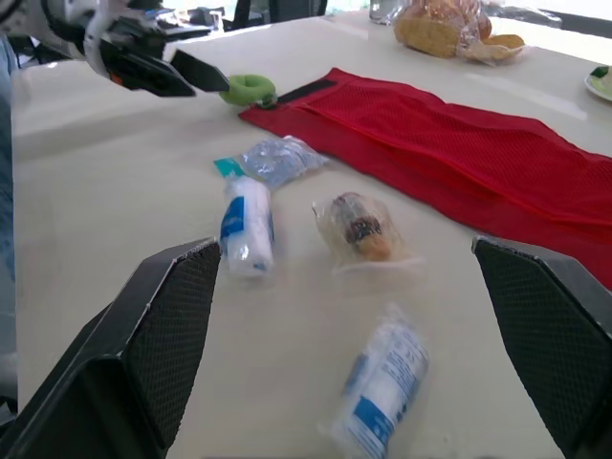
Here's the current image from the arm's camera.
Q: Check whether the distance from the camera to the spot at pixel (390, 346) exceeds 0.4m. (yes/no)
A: no
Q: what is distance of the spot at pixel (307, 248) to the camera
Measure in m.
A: That's 0.278m.
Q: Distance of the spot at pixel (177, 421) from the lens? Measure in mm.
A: Close to 71mm.
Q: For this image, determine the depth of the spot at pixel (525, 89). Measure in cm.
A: 49.1cm or so.
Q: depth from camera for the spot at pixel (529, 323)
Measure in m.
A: I'd say 0.076m.
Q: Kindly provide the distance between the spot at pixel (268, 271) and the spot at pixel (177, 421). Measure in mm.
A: About 186mm.
